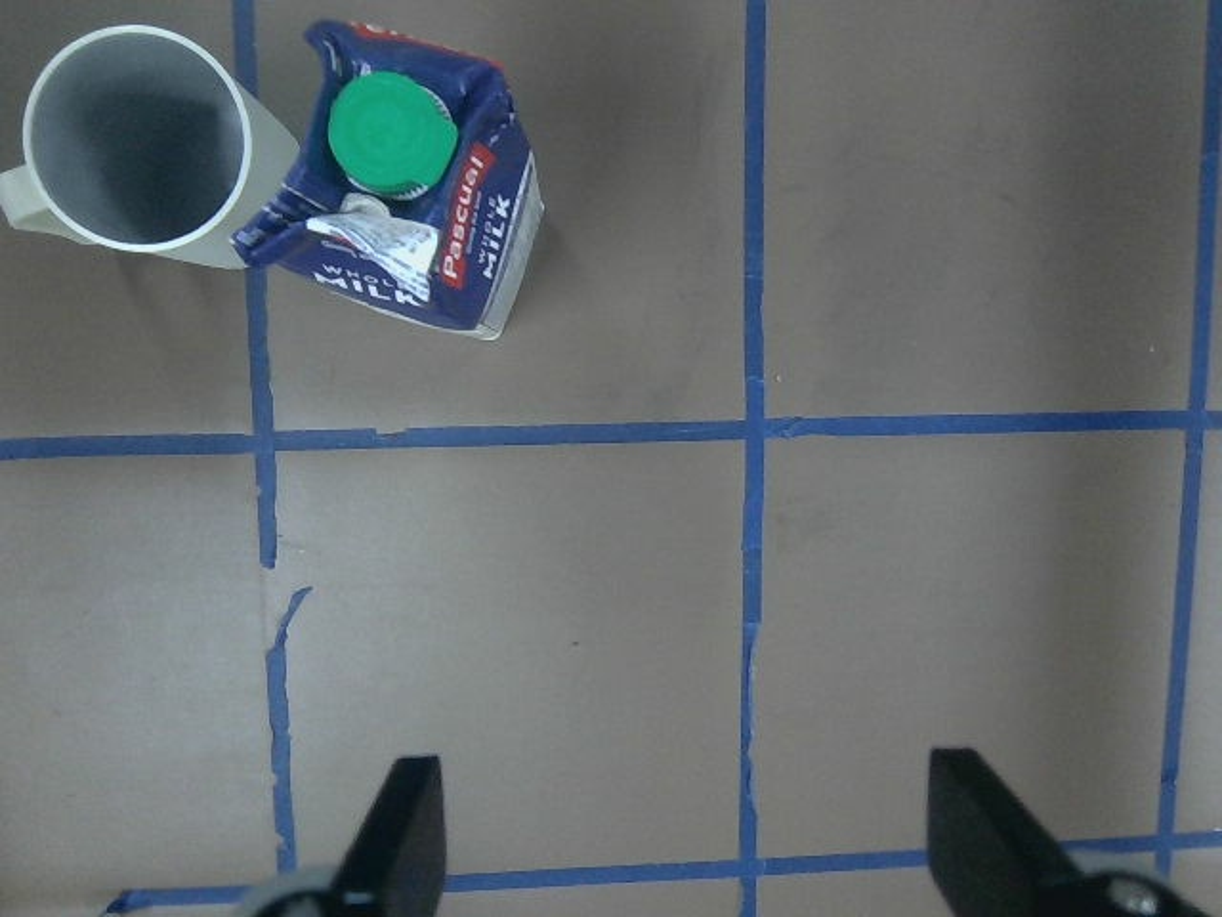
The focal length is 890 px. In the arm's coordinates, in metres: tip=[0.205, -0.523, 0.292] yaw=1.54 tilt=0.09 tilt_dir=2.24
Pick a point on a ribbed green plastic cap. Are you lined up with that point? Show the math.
Ribbed green plastic cap: pixel (392, 138)
Going straight down, the gripper lands at: (601, 540)
Error right in the picture ≈ -0.063 m
Error up in the picture ≈ 0.141 m
Picture right, in the arm's axes = (cos(yaw), sin(yaw)) = (cos(1.54), sin(1.54)) = (0.031, 1.000)
Picture up, in the arm's axes = (-sin(yaw), cos(yaw)) = (-1.000, 0.031)
Move = error right × picture right + error up × picture up = -0.063 × (0.031, 1.000) + 0.141 × (-1.000, 0.031) = (-0.143, -0.059) m
New position = tip + move = (0.205, -0.523) + (-0.143, -0.059) = (0.062, -0.582) m
Length of the move = √((-0.143)² + (-0.059)²) = 0.155 m
Lined up (within 0.02 m)? 0.155 ≥ 0.02, so no
